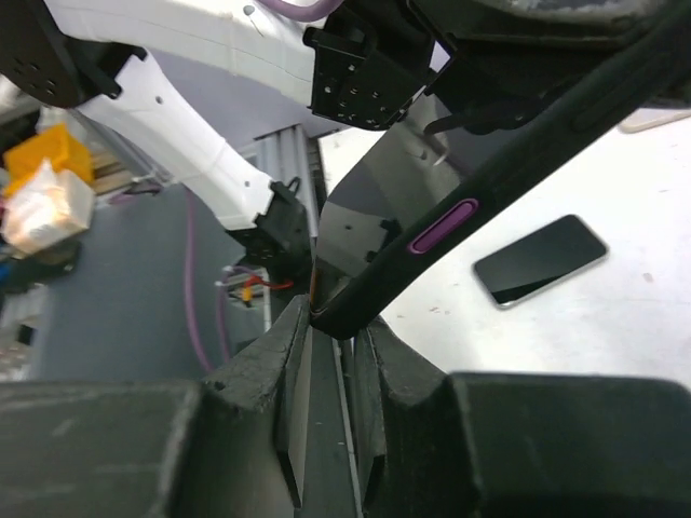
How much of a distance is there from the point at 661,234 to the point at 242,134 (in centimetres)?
65.2

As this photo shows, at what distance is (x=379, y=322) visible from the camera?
0.389 ft

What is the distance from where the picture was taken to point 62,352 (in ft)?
2.17

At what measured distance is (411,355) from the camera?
0.09 metres

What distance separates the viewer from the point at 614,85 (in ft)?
0.24

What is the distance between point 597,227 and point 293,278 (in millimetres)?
390

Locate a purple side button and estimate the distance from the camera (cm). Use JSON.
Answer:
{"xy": [443, 225], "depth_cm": 9.4}

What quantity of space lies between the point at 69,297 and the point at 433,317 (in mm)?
611

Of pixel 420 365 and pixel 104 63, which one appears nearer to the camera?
pixel 420 365

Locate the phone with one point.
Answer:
[362, 221]

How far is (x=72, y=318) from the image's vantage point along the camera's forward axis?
691 mm

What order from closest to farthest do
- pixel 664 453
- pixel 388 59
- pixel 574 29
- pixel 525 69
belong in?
pixel 664 453
pixel 574 29
pixel 525 69
pixel 388 59

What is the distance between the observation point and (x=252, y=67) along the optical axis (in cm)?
27.2

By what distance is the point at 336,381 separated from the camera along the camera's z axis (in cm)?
50.9

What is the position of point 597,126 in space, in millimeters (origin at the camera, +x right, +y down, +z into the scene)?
(47, -24, 78)

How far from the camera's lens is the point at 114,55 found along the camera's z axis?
13.03 inches

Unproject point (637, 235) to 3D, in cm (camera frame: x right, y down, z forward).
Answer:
(34.3, -2.5, 49.0)

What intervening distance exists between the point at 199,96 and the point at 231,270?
29.6cm

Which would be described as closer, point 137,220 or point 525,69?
point 525,69
